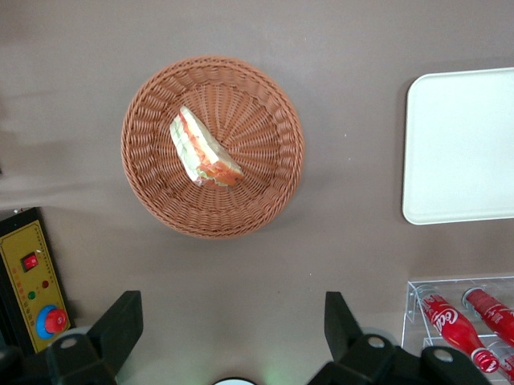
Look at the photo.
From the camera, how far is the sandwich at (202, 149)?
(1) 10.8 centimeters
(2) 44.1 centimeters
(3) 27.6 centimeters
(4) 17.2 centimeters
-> 2
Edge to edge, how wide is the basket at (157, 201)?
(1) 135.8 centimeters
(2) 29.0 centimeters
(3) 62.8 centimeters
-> 2
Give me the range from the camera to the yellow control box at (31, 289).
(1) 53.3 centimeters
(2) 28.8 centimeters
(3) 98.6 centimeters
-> 1
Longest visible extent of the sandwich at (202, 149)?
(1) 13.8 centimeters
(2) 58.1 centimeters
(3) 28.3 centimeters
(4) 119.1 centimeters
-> 1
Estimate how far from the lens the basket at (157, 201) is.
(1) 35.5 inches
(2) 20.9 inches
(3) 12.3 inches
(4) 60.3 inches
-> 2
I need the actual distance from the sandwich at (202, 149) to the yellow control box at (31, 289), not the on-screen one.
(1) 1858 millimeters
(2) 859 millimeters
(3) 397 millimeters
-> 3
